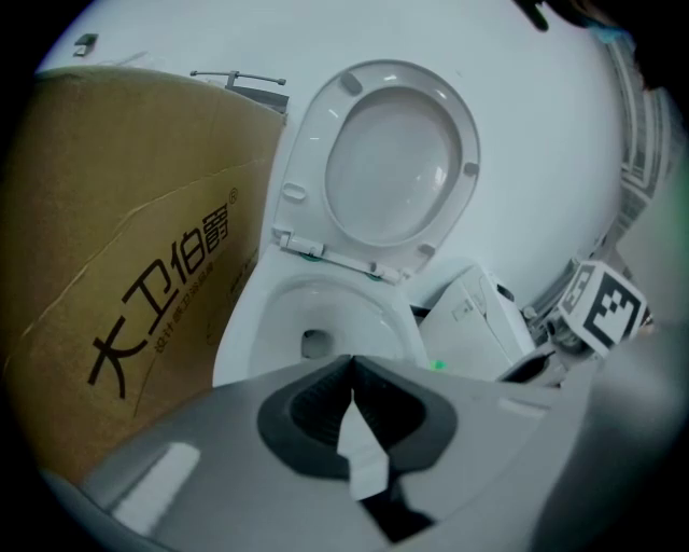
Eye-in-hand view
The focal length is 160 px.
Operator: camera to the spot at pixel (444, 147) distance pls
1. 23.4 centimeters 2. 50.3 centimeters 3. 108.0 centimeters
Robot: 1
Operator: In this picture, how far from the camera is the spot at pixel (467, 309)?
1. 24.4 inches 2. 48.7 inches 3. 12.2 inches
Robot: 1
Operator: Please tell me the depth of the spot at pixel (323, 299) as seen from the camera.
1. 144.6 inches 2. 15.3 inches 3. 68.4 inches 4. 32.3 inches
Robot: 2
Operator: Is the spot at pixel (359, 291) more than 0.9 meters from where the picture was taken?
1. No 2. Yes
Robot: 1
